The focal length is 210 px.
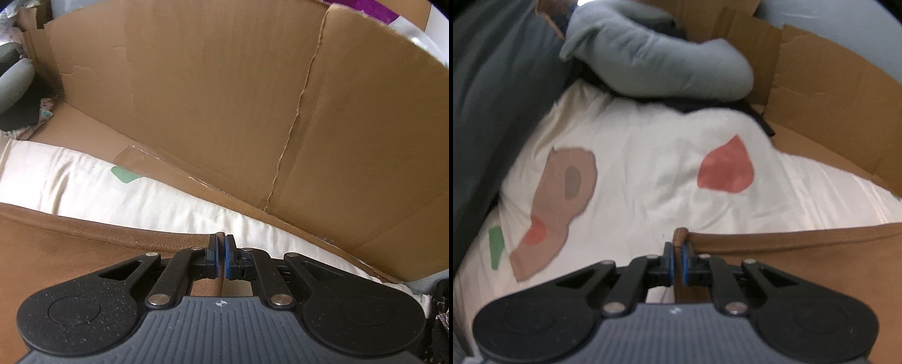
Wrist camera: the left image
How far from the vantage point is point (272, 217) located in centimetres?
22.4

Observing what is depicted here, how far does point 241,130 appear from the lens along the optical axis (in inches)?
6.87

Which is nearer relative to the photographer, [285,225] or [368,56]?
[368,56]

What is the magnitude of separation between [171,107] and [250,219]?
0.472 ft

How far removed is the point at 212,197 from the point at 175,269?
16.7cm

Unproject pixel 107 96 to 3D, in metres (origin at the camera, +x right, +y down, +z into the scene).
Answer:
(-0.176, -0.140, 0.265)

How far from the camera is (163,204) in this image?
21.6 centimetres

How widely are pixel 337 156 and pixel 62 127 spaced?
0.459m

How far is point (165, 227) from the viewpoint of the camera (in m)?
0.201

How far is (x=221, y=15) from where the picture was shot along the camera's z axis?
4.41 inches

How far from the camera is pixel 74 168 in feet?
0.760

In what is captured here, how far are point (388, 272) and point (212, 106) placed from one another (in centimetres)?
26.7

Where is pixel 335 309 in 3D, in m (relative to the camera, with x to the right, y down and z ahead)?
(0.033, 0.036, 0.046)

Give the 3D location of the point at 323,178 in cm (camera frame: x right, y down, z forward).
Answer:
(7.8, -0.7, 14.6)

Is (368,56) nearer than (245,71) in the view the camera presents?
Yes

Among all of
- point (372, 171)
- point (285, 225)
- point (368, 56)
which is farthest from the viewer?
point (285, 225)

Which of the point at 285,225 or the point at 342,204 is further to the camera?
the point at 285,225

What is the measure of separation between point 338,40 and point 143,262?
13.2cm

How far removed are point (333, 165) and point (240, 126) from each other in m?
0.084

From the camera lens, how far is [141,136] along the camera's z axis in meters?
0.280

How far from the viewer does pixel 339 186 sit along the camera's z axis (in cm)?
14.1

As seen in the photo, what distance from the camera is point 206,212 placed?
0.707 ft

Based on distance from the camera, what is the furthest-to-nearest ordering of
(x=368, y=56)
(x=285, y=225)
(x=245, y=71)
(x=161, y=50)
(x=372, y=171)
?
(x=285, y=225), (x=161, y=50), (x=245, y=71), (x=372, y=171), (x=368, y=56)
